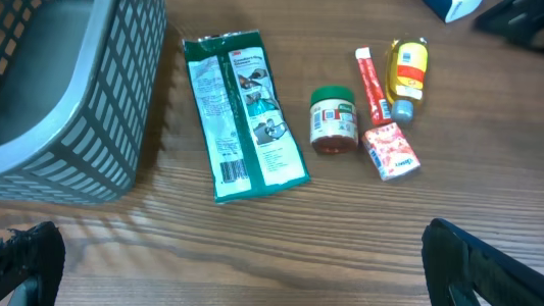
I need to center on the barcode at (233, 168). Shift left or right? Left.
Report the distance the barcode at (233, 168) lies ahead of the fingertips along the gripper's heading. Give it in cm. 32.6 cm.
L/R offset to the teal packet at (253, 151) from the tips? Give it in cm. Right: 0.4 cm.
